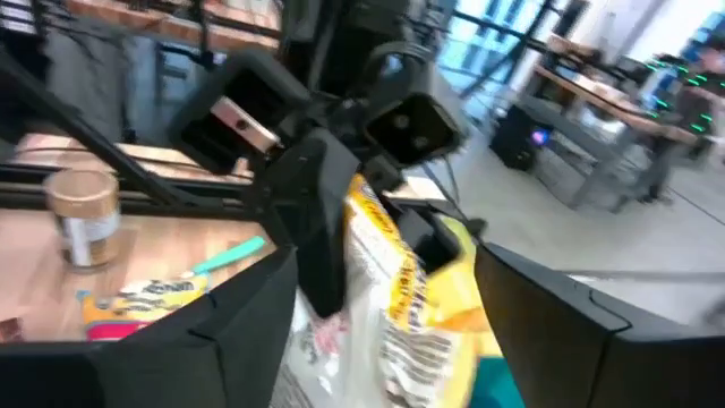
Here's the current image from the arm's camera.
From where this photo was taken, how far away is the point at x=230, y=33? (Unit: centimetres) Answer in a sentence. Along the camera's viewing axis, the point at x=230, y=33 is 136.4 cm out.
What's the depth of the point at x=114, y=241 in this frame? (Unit: centimetres) Answer in a sentence. The distance between the lens and the point at x=114, y=241 is 43.2 cm.
What is the distance between the camera and the point at x=624, y=130? (Unit: centimetres) Answer in a sentence. The z-distance from the camera to the point at x=624, y=130 is 288.4 cm.
Which is at a greater distance from the camera, the point at x=684, y=144 or the point at x=578, y=376? Answer in a sentence. Of the point at x=684, y=144 and the point at x=578, y=376, the one farther from the camera is the point at x=684, y=144.
Give the 3D distance separating the point at x=114, y=241 and the point at x=381, y=67. (Unit: centimetres) Answer in a sentence. A straight line from the point at x=114, y=241 to the point at x=381, y=67 would be 38.0 cm long.
What depth does the camera see the point at x=381, y=67 at? (Unit: centimetres) Answer in a sentence. The camera is separated from the point at x=381, y=67 by 24.9 cm.
